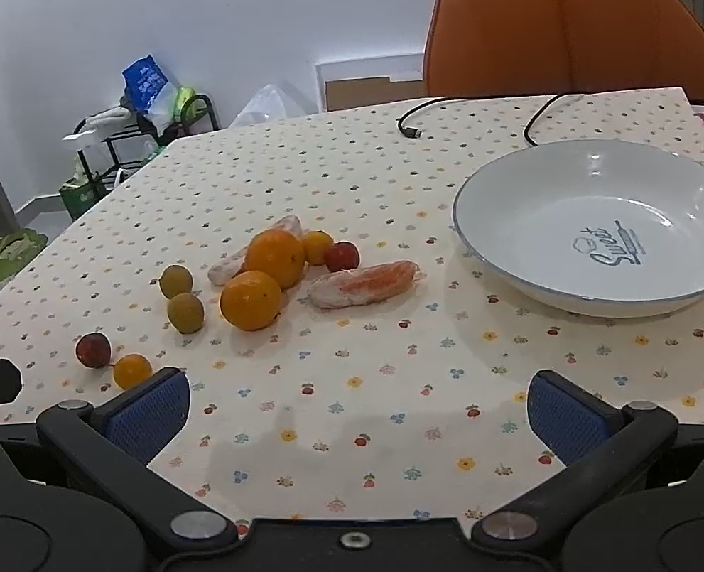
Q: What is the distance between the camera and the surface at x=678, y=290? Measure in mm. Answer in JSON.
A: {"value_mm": 281}
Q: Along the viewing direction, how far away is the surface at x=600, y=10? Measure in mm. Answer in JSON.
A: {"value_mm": 660}
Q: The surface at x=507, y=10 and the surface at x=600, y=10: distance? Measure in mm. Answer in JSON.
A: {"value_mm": 153}
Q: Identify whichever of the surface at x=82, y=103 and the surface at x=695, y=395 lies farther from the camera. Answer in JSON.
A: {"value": "surface at x=82, y=103"}
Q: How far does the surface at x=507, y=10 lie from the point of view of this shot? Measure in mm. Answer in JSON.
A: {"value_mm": 669}
